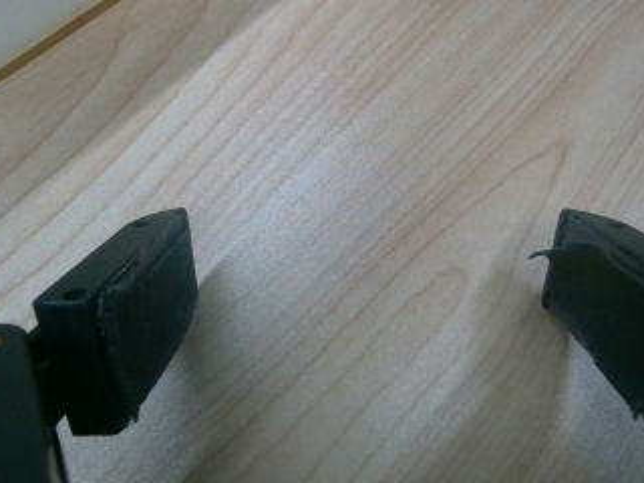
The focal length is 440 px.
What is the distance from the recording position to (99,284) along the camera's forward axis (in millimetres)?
64

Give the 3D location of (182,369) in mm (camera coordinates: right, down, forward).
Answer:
(-30, 28, 96)

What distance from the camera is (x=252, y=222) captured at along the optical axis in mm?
110

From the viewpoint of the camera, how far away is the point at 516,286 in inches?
3.94

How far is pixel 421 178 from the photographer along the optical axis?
113 mm

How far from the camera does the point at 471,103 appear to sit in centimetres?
12.3

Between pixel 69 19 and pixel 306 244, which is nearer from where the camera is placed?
pixel 306 244

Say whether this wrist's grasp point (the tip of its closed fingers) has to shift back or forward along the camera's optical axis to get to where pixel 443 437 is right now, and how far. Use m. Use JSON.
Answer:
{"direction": "back", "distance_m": 0.023}

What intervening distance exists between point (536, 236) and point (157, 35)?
12.6cm

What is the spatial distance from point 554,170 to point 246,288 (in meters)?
0.085

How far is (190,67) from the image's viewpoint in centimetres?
13.2

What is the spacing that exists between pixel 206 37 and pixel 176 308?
93 mm

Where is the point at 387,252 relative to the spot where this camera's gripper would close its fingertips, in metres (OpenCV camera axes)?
(0.002, 0.001, -0.006)

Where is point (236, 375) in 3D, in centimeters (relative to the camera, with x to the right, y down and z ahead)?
(-1.8, 2.9, 9.4)

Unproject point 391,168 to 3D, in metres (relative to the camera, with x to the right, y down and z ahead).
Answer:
(0.018, -0.019, 0.115)

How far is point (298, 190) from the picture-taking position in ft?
0.371

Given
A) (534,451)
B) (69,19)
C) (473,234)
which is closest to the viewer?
(534,451)

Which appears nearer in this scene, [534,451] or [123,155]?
[534,451]

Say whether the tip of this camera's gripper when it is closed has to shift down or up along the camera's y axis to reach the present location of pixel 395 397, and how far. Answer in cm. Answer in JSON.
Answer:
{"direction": "down", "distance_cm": 3.1}

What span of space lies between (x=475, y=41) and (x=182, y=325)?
0.118m

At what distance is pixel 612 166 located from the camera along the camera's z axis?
4.45 inches

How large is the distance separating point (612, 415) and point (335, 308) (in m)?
0.062

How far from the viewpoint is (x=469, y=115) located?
12.1 centimetres

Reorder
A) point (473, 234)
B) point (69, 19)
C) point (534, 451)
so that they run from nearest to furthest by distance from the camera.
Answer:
point (534, 451), point (473, 234), point (69, 19)

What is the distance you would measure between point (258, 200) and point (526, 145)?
0.073 meters

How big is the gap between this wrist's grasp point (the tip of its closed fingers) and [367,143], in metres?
0.029
